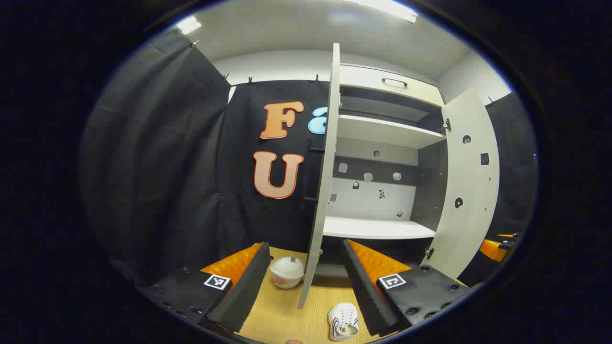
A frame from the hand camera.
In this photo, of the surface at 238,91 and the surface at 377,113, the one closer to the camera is the surface at 377,113.
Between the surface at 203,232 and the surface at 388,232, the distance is 962 millimeters.
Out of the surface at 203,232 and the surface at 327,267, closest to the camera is the surface at 327,267.
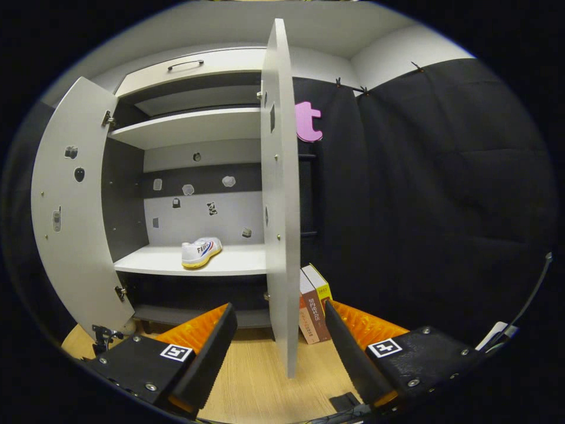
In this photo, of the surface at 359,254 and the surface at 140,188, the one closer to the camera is the surface at 140,188.
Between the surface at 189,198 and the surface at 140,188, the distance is 90 millimeters.
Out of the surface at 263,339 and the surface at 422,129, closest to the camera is the surface at 263,339.
